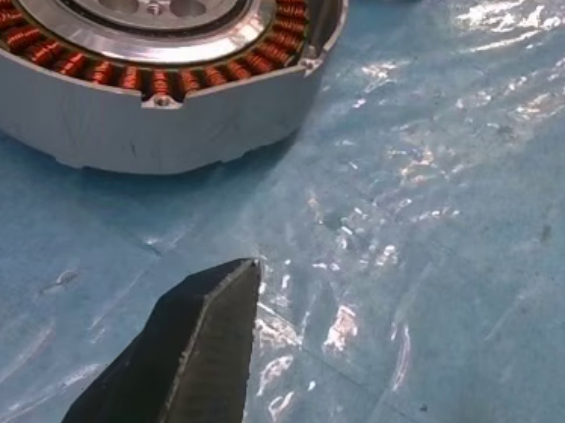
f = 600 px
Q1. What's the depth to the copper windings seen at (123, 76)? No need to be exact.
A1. 0.13 metres

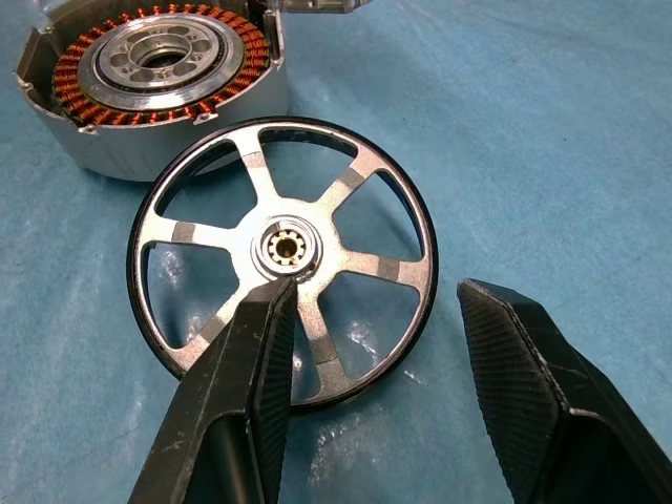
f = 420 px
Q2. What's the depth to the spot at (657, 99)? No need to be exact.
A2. 0.18 metres

